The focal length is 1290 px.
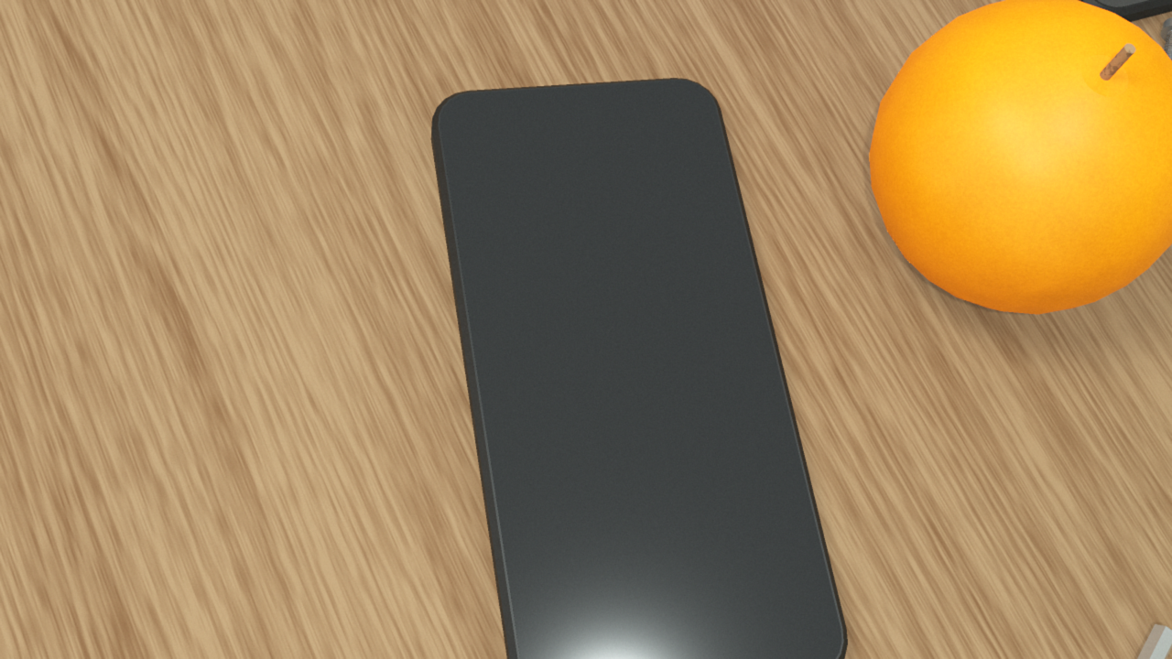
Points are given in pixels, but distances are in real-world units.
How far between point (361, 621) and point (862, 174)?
0.571ft

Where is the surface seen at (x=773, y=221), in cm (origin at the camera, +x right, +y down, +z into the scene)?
(4.9, -2.8, 33.6)

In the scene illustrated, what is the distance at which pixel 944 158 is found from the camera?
0.29 m

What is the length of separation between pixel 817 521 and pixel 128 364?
16.1cm

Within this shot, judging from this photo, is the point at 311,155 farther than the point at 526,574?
Yes

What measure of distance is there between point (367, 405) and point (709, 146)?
10.9 cm

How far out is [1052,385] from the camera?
0.33 m

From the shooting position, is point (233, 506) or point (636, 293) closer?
point (233, 506)

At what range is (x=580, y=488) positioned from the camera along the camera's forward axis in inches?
11.46

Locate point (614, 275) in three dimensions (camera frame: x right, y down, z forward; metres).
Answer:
(0.007, -0.013, 0.313)

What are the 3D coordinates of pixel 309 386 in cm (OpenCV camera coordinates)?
(-6.4, 1.3, 29.9)

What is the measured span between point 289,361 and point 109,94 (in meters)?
0.08

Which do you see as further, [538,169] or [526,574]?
[538,169]

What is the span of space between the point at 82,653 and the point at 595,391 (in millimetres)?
124

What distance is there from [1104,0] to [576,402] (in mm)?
201

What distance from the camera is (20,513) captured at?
278mm

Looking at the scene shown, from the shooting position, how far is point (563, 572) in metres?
0.28

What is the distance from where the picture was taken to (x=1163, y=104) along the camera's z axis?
28.3 centimetres

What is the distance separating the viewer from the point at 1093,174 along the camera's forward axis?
27.7cm

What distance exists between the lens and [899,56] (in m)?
0.36

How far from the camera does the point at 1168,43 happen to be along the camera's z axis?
374mm
